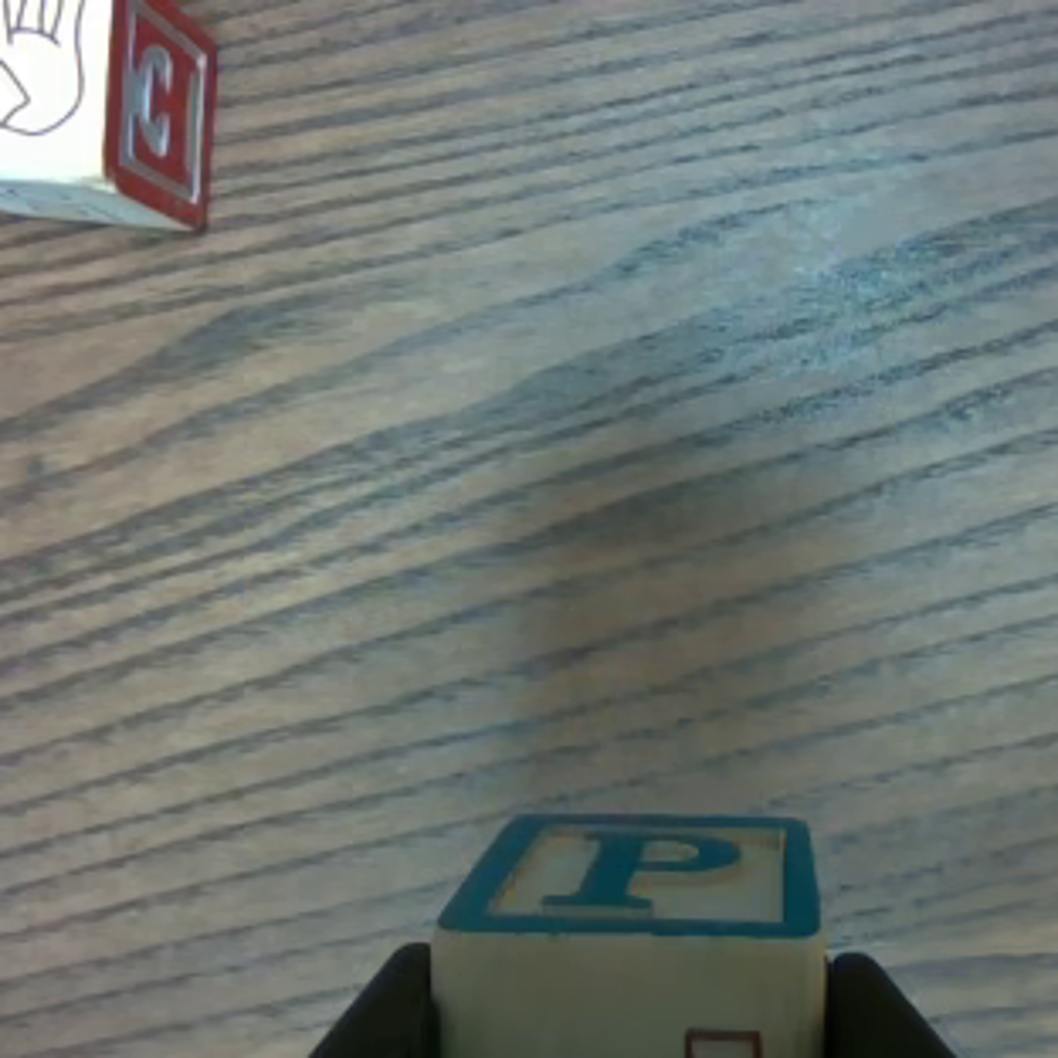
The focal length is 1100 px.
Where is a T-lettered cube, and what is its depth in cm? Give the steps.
Pixel: (629, 968)
Edges: (439, 1017), (822, 1017)
Apparent span = 822 − 439 = 383 px
Actual span ≈ 2.8 cm
Distance from the camera = focal length × actual span / apparent span = 1100 × 2.8 / 383 = 8.0 cm
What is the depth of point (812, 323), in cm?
17.1
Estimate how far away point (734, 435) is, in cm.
17.3
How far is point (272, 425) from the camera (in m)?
0.176
